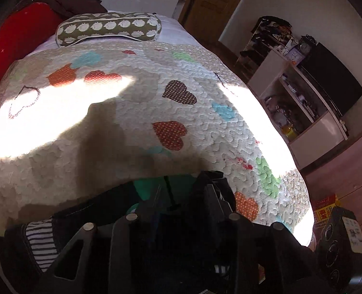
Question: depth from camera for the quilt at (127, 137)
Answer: 8.4 inches or so.

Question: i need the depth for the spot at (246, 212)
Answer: Approximately 8.2 inches.

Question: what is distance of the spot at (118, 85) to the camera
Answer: Looks like 10.4 inches.

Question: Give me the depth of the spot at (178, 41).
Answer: Its depth is about 20.8 inches.

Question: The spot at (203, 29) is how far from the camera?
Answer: Approximately 83.8 inches.

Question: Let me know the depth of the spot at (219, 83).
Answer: The depth is 15.1 inches.

